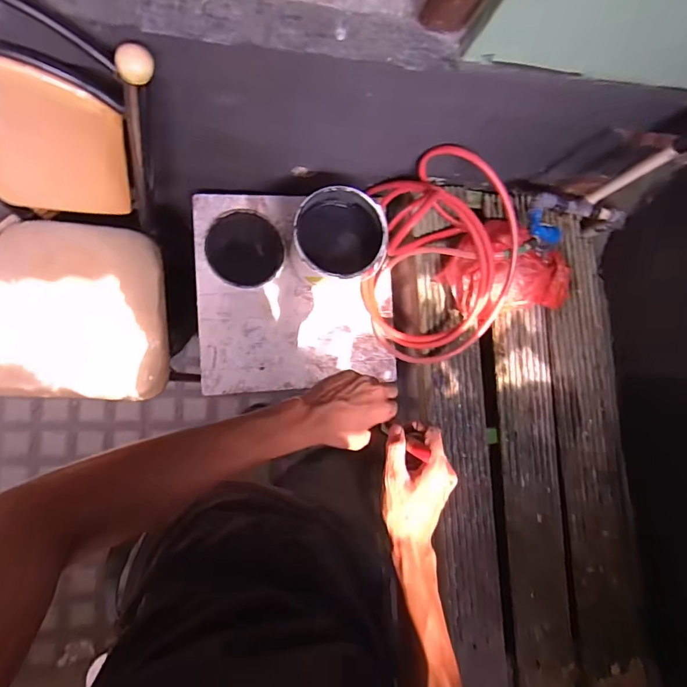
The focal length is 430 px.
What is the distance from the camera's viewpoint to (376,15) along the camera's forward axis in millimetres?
588

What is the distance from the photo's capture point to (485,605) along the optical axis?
3.180 feet

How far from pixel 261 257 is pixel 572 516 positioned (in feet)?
3.102

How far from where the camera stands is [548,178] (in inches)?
38.06

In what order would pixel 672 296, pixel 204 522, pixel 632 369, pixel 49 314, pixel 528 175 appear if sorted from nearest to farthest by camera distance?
pixel 204 522, pixel 49 314, pixel 528 175, pixel 672 296, pixel 632 369

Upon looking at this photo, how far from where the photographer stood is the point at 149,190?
31.61 inches

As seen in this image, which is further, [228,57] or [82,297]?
[82,297]

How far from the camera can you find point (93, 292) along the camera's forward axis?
88.4 cm

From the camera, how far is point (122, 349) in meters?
0.881

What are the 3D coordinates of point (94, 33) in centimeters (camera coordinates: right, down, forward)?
(-29.9, -37.2, 51.8)

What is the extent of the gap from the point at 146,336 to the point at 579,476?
1026mm

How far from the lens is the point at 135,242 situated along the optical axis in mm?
903

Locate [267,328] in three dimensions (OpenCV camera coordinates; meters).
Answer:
(-0.174, -0.034, 0.993)

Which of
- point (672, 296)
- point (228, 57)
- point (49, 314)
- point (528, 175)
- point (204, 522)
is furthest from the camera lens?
point (672, 296)

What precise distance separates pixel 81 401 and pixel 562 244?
142.1 cm

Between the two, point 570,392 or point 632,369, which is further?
point 632,369

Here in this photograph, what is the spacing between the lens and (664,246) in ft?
4.163

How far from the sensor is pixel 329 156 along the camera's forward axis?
0.898 m

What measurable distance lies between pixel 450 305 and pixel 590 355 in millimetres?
373

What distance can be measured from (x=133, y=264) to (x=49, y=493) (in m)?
0.711

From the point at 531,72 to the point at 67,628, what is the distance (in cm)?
93.2

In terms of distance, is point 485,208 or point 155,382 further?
point 485,208

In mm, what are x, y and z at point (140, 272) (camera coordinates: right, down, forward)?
(-422, -147, 900)
